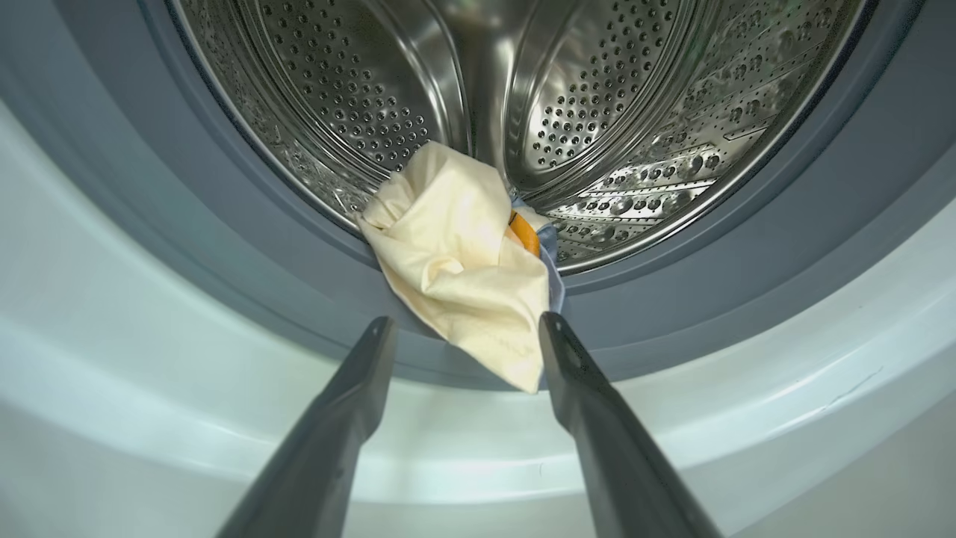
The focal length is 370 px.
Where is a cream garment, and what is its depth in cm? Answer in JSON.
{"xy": [466, 277], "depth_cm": 15.7}
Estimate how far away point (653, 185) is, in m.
0.402
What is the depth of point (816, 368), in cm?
16.4
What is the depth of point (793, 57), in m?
0.295
